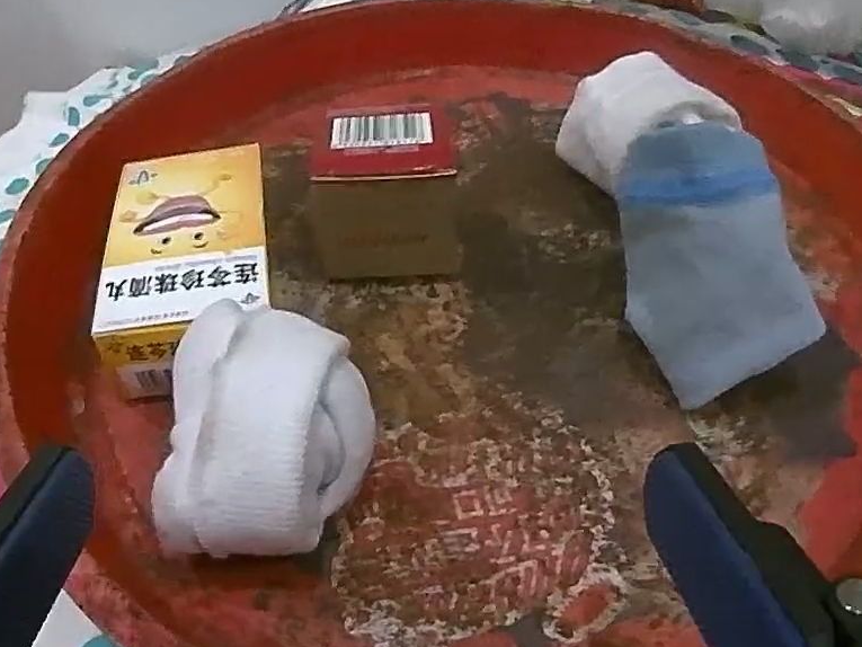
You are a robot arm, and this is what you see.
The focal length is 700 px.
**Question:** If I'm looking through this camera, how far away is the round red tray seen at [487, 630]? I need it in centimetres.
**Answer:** approximately 14.2 cm

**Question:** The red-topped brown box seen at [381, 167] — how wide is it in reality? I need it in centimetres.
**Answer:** approximately 4.3 cm

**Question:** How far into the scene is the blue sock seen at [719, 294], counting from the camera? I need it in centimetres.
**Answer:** approximately 16.8 cm

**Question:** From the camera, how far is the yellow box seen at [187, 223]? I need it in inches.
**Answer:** approximately 8.3 in

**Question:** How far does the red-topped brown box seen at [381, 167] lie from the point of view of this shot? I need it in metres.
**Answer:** approximately 0.204 m

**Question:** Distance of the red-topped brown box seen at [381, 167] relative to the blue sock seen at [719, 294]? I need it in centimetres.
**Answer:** approximately 10.3 cm

